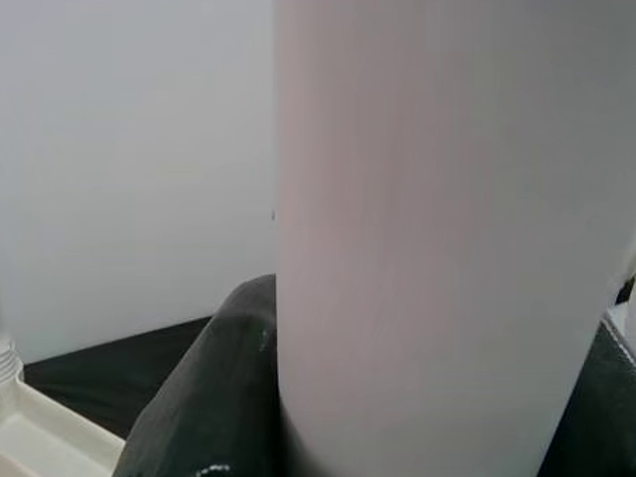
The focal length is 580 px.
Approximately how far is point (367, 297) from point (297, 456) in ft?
0.077

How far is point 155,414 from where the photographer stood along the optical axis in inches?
2.33

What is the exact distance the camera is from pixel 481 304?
0.166 feet

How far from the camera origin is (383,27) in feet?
0.158

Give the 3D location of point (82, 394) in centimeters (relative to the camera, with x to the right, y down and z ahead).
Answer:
(-19.1, 12.7, 46.3)

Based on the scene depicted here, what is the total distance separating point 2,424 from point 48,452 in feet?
0.139

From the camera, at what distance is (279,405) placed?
6.5 centimetres

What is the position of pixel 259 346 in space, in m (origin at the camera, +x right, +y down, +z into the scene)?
(-0.007, 0.013, 0.066)

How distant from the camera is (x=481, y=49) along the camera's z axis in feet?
0.152

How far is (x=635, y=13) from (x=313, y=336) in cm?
4.1

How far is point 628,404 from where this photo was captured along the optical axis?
0.186 feet

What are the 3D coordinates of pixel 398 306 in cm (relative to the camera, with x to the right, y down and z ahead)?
(0.7, 0.6, 5.1)

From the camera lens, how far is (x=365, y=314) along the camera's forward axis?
0.052 m

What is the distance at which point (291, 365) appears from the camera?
0.195ft

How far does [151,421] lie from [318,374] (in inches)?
0.71

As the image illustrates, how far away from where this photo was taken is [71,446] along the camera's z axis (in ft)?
1.399

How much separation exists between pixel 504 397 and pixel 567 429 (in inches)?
0.47
